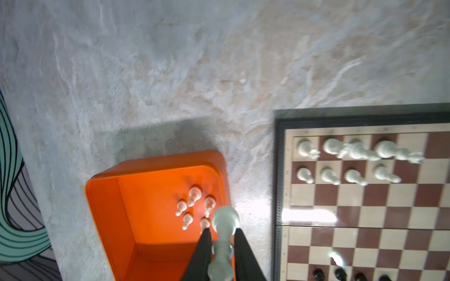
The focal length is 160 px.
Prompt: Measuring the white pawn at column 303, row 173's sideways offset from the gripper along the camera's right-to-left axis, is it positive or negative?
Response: negative

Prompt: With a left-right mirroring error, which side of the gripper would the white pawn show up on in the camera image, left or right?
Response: left

